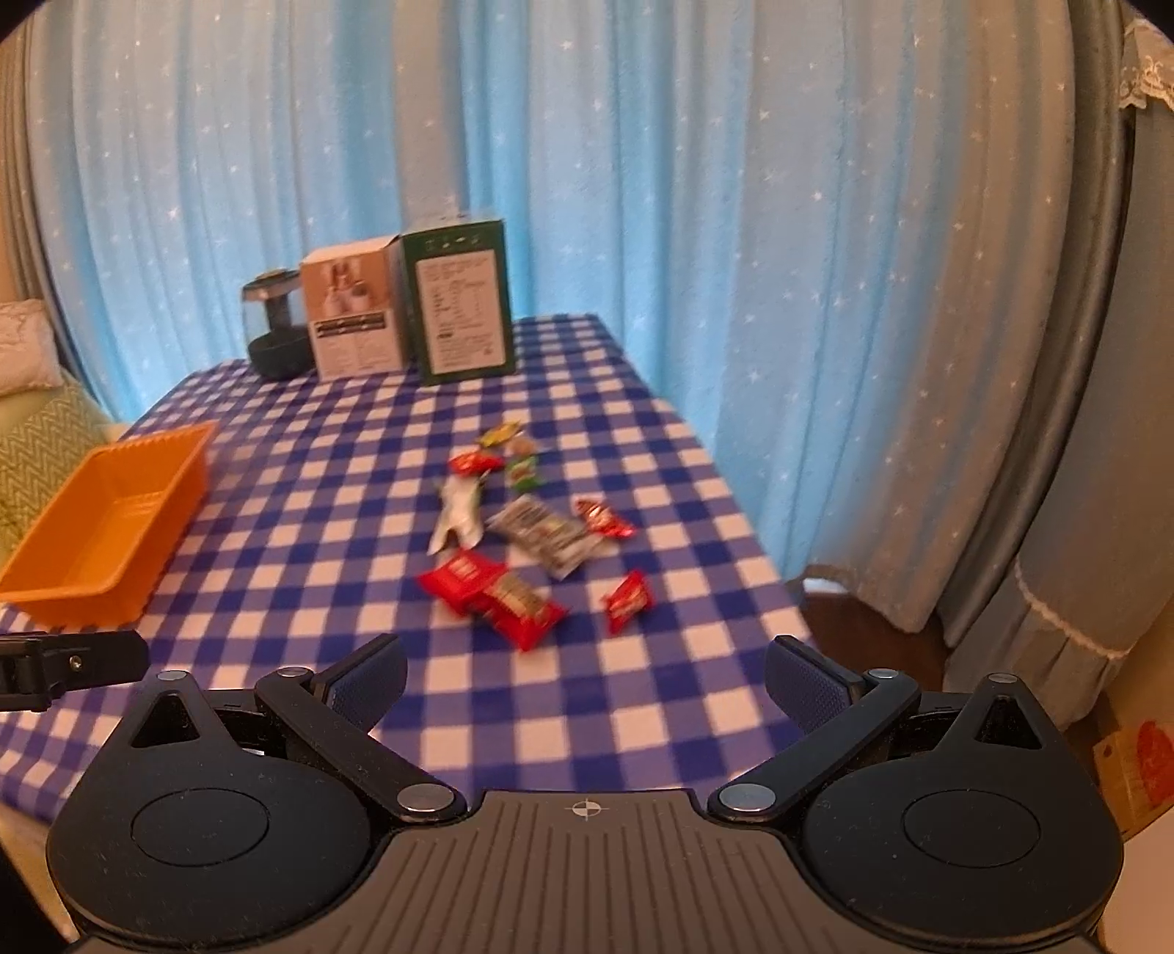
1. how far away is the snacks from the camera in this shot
From the viewpoint of this photo, the snacks is 41.4 cm away.
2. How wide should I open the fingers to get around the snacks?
To grasp the snacks, the gripper must open about 4.2 cm.
